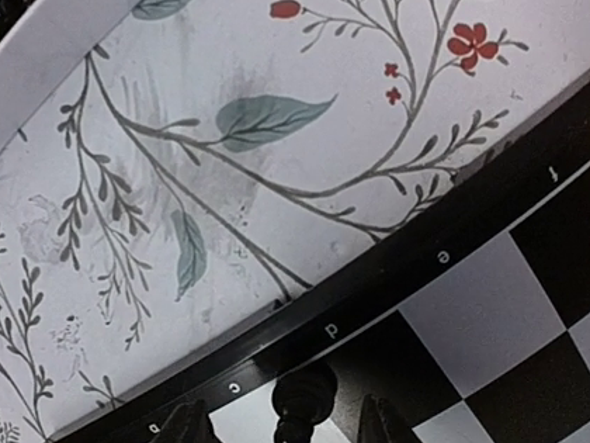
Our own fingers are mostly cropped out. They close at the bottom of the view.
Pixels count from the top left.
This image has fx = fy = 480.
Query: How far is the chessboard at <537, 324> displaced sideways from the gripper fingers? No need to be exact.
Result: Right: 6cm
